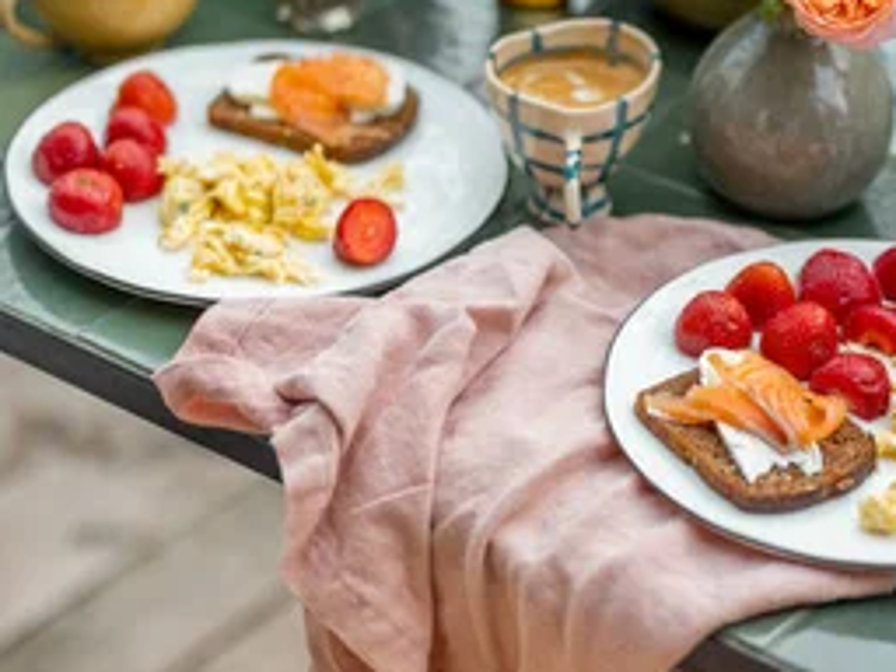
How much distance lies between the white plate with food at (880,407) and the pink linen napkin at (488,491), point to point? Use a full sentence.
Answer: A straight line from the white plate with food at (880,407) to the pink linen napkin at (488,491) would be 20 cm long.
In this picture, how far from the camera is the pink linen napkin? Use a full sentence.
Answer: As far as I can tell, the pink linen napkin is 177 cm from the camera.
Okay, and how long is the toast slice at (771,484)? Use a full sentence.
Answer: The actual length of the toast slice at (771,484) is close to 11 cm.
